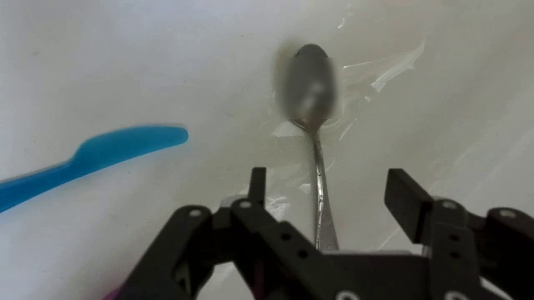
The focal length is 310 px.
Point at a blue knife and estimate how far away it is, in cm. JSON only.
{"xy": [104, 151], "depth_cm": 21.8}
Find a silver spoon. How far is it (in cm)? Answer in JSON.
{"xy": [312, 106], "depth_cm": 24.4}
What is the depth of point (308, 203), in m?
0.256
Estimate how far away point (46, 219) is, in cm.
21.8
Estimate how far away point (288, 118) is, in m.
0.243
